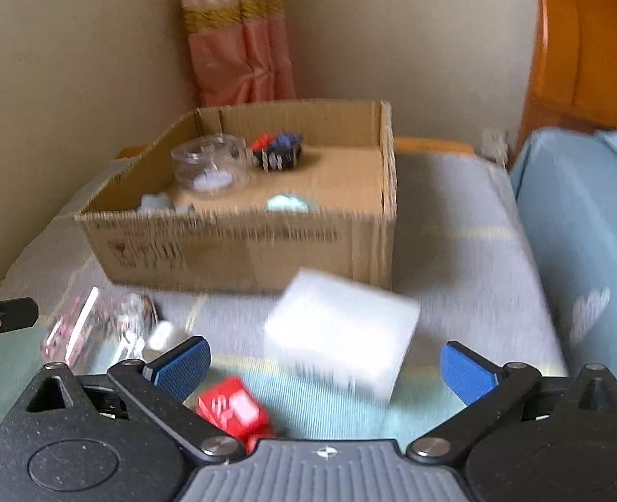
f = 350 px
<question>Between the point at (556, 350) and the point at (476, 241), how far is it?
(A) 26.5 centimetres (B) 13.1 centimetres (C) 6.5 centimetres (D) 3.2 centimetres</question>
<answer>B</answer>
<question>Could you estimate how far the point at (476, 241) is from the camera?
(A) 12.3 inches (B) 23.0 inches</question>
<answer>A</answer>
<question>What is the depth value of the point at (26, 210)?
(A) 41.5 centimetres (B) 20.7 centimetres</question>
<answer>A</answer>
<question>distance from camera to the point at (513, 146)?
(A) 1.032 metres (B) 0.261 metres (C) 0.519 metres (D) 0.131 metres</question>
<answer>A</answer>
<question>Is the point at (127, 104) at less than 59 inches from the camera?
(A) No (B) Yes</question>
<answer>B</answer>
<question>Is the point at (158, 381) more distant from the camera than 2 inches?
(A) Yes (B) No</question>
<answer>A</answer>
